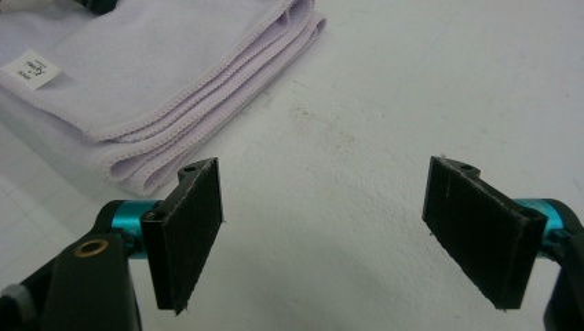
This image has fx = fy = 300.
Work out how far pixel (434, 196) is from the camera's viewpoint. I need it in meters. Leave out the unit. 0.095
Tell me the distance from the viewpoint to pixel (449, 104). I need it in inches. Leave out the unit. 7.7
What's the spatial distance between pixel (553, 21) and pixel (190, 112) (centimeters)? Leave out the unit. 30.9
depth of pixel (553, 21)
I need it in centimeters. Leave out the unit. 25.6
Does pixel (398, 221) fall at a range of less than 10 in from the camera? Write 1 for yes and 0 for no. 1
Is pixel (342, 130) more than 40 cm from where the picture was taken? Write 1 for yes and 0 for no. 0
